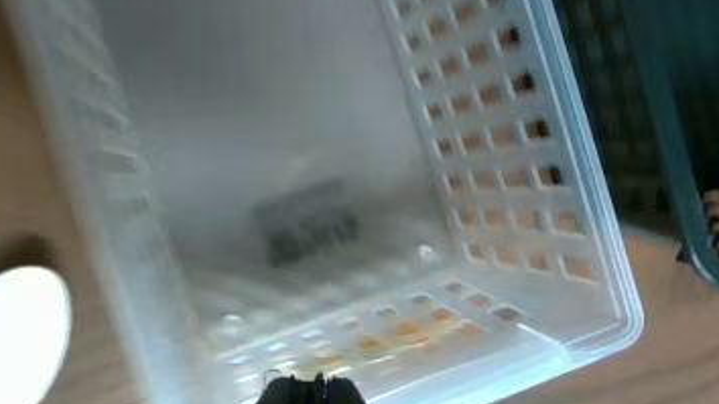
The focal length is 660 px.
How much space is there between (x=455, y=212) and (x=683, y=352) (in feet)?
0.400

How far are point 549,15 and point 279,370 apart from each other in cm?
13.9

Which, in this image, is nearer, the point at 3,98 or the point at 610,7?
the point at 610,7

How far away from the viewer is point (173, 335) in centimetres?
23.4

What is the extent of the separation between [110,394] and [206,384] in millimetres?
34

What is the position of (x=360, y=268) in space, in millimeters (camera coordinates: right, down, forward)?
(0, 25, 252)

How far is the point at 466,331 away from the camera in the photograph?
20.1cm

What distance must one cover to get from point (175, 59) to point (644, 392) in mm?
233

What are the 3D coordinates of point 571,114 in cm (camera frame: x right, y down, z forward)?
(5.4, -2.2, 17.3)

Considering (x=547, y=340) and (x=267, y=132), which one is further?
(x=267, y=132)

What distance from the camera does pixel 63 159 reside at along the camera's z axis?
0.226 meters

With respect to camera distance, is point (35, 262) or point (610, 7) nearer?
point (610, 7)

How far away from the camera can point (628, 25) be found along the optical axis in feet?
0.614

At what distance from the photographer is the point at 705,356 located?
0.968ft

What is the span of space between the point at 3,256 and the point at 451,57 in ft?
0.551

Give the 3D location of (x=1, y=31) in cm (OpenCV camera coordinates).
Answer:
(-12.6, -6.0, 21.9)

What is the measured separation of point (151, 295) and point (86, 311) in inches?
0.92

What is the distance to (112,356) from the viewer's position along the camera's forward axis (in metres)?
0.231

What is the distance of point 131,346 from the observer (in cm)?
23.3

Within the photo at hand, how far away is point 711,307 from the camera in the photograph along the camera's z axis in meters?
0.295

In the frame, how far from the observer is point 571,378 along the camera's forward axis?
27.9 centimetres
